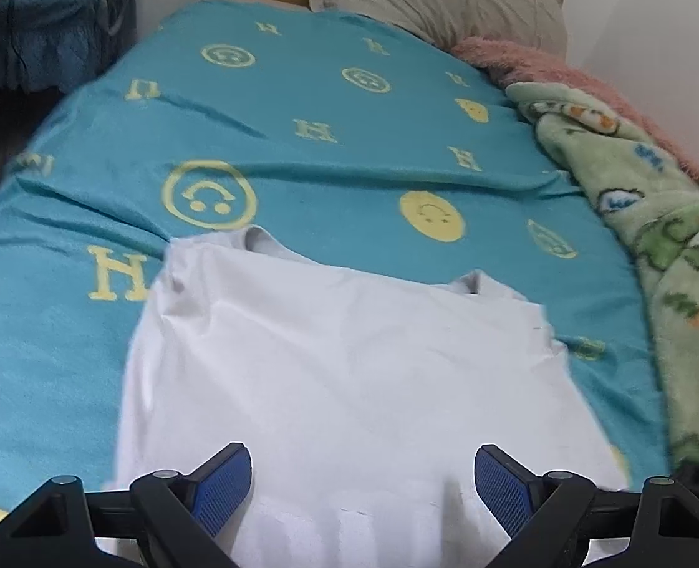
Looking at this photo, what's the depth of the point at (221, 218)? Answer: Close to 34.6 cm.
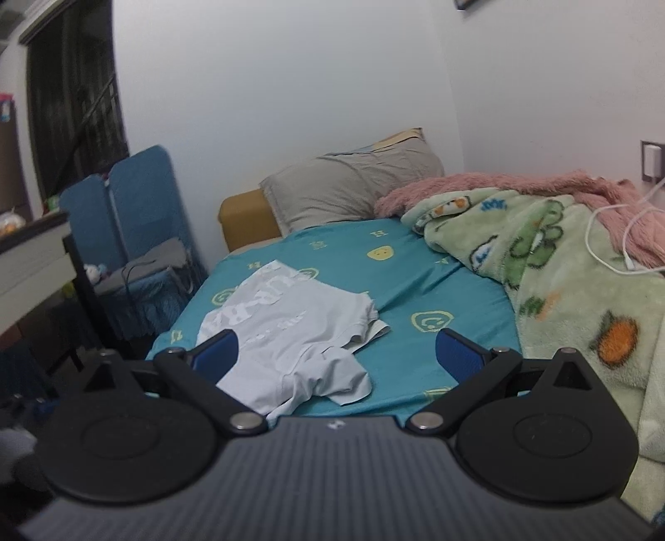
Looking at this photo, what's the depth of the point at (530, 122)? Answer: Close to 75.9 cm.
